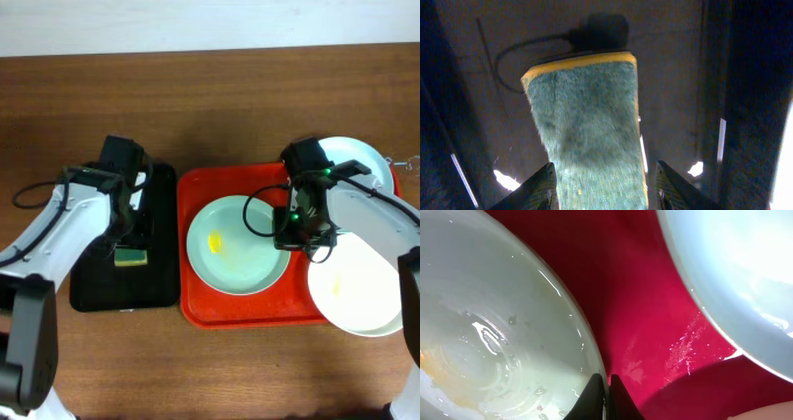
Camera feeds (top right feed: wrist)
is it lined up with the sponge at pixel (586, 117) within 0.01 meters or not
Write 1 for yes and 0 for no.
0
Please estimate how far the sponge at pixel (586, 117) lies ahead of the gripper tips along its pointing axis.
0.3 inches or so.
